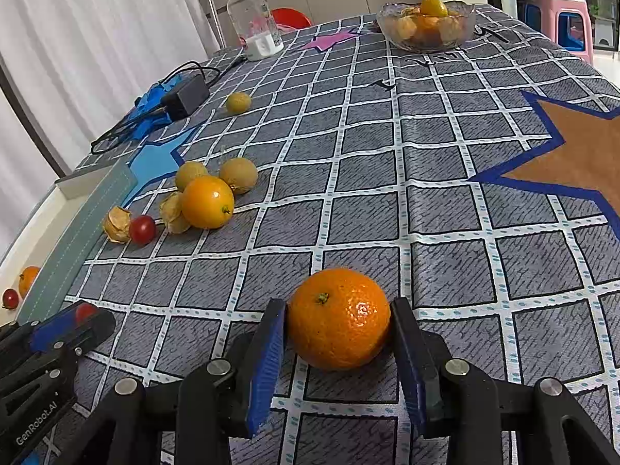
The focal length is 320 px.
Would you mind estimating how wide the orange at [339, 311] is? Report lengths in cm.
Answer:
Maybe 3.6 centimeters.
